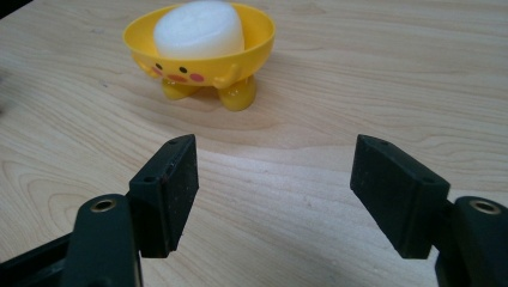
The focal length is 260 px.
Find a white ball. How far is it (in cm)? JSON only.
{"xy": [198, 32], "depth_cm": 17.4}
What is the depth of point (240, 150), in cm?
19.0
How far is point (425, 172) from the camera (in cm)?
7.3
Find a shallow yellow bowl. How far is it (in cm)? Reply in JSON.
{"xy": [224, 72], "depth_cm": 17.4}
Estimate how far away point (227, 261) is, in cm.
14.7
